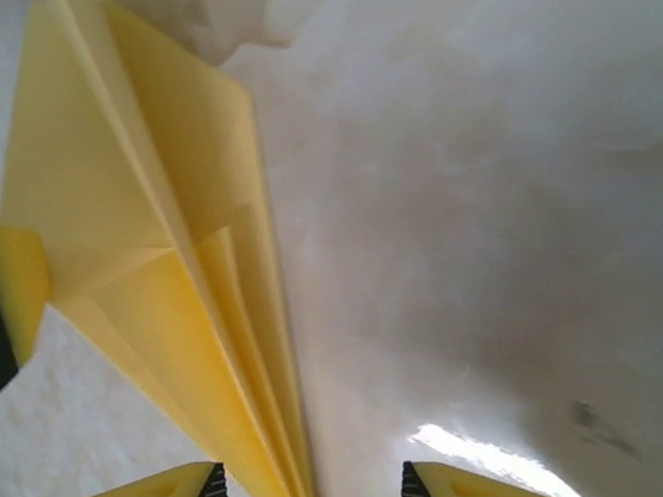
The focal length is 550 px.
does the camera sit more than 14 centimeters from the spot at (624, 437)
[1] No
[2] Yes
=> 1
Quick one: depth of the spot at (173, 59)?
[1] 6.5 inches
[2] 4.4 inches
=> 1
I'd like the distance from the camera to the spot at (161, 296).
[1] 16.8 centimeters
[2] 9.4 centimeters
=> 1
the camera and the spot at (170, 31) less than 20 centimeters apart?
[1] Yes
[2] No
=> 1
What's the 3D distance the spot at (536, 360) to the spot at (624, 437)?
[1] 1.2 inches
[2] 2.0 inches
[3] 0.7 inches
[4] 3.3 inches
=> 3
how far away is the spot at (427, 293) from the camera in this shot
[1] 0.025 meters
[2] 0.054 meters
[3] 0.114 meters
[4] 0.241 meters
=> 3
